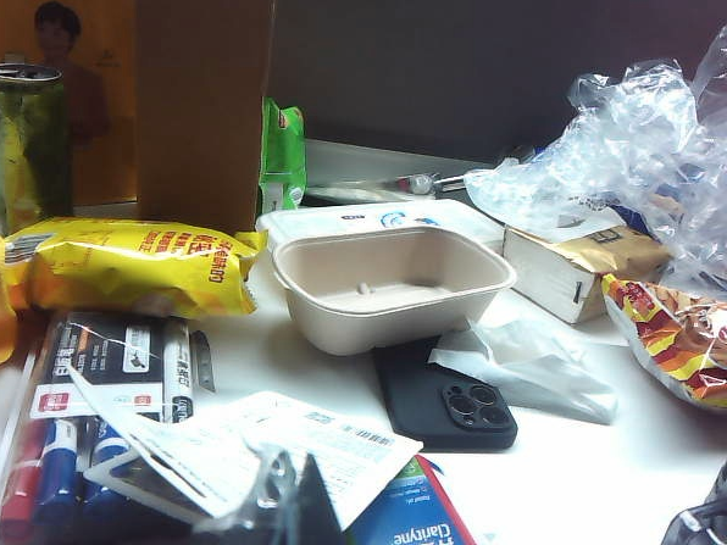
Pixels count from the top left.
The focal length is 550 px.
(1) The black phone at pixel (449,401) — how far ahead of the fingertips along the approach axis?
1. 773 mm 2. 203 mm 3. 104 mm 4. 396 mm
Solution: 2
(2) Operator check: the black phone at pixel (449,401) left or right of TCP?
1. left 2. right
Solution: 2
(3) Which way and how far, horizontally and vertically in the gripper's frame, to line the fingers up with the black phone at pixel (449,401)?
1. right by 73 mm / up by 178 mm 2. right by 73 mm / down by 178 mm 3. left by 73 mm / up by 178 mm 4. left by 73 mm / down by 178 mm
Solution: 2
